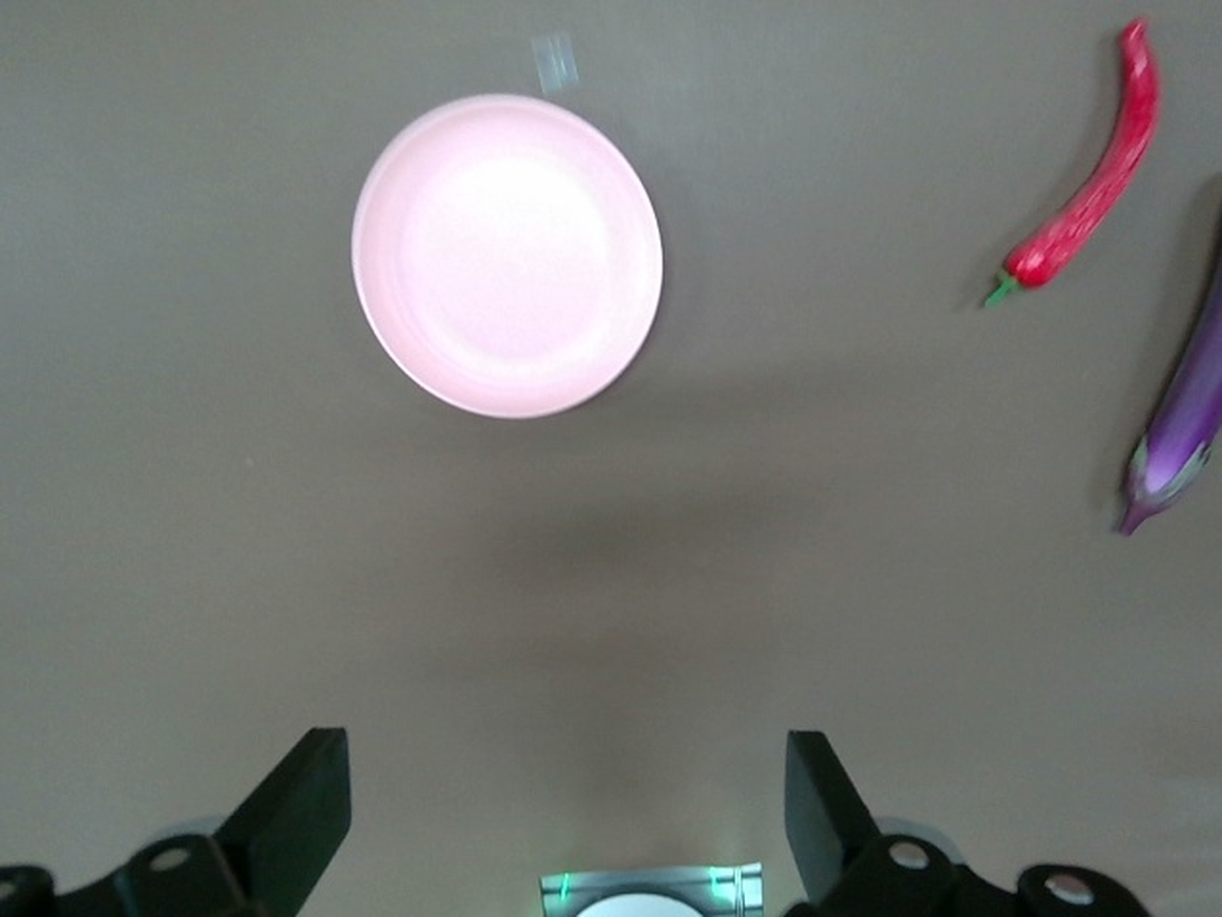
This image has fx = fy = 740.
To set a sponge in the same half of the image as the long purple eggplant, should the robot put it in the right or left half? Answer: Right
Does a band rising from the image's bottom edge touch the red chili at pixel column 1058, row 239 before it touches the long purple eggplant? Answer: No
